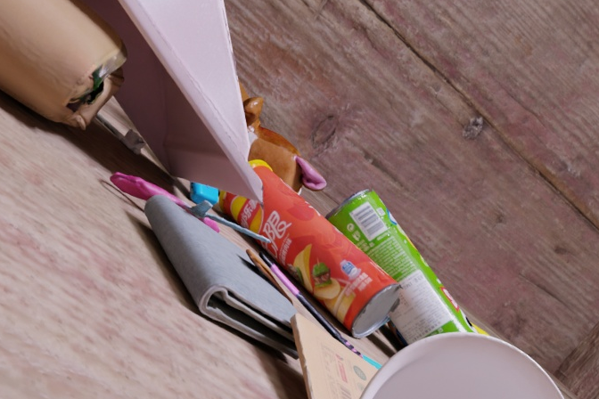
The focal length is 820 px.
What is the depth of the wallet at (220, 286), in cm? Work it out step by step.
Edges: (151, 197), (294, 358)
Actual size: about 14.9 cm
Size in pixels = sqrt((294 - 151)^2 + (358 - 197)^2) = 215 px
Depth = focal length * actual size / size in pixels = 820 * 14.9 / 215 = 56.8 cm
